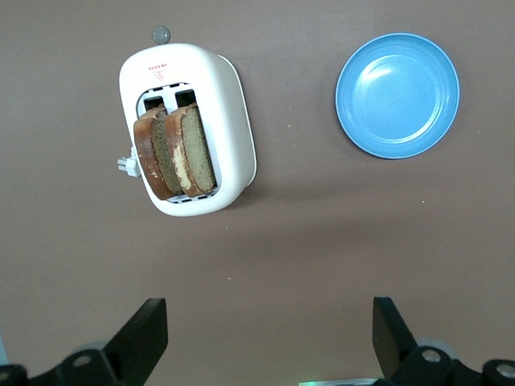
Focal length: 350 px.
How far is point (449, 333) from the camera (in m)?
0.662
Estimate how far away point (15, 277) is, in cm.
67.0
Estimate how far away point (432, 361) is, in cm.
10.1
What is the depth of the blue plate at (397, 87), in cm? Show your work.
Real size ≈ 19.7 cm
Edges: (397, 33), (397, 158)
Size in pixels = 158 − 33 = 125 px
Depth = focal length × real size ÷ size in pixels = 350 × 19.7 ÷ 125 = 55.2 cm
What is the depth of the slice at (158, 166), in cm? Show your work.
Real size ≈ 10.6 cm
Edges: (147, 111), (165, 200)
Size in pixels = √((165 − 147)² + (200 − 111)²) = 91 px
Depth = focal length × real size ÷ size in pixels = 350 × 10.6 ÷ 91 = 40.8 cm
